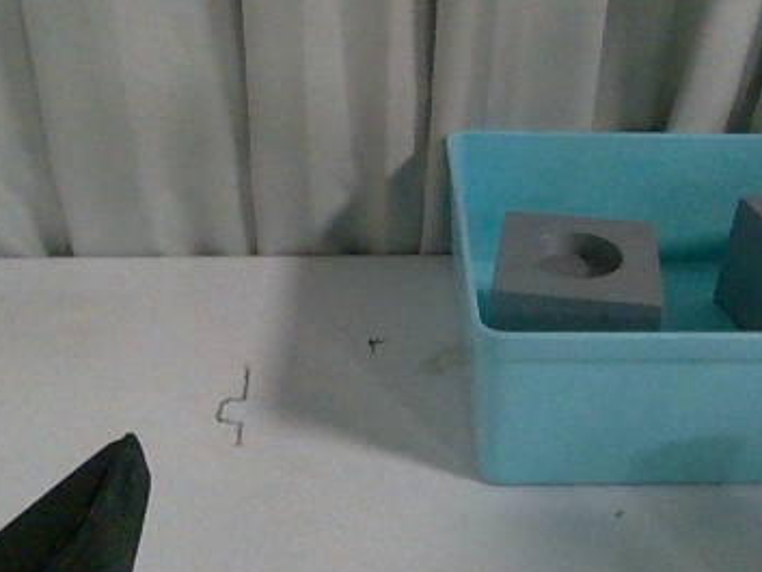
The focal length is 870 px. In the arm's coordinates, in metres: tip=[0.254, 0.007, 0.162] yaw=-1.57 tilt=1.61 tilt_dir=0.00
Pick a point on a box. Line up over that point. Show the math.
Box: at (724, 404)
Going straight down, the gripper lands: below the picture
Gap right in the picture ~ 0.152 m
Gap up in the picture ~ 0.252 m
Picture right, in the arm's axes = (cos(yaw), sin(yaw)) = (cos(-1.57), sin(-1.57)) = (0.001, -1.000)
Picture up, in the arm's axes = (-sin(yaw), cos(yaw)) = (1.000, 0.001)
Move = gap right * picture right + gap up * picture up = 0.152 * (0.001, -1.000) + 0.252 * (1.000, 0.001) = (0.252, -0.152) m
New position = tip + move = (0.254, 0.007) + (0.252, -0.152) = (0.506, -0.145) m
Distance to move = sqrt(0.252**2 + (-0.152)**2) = 0.294 m
Lined up before the move (within 0.02 m)? 0.294 >= 0.02, so no
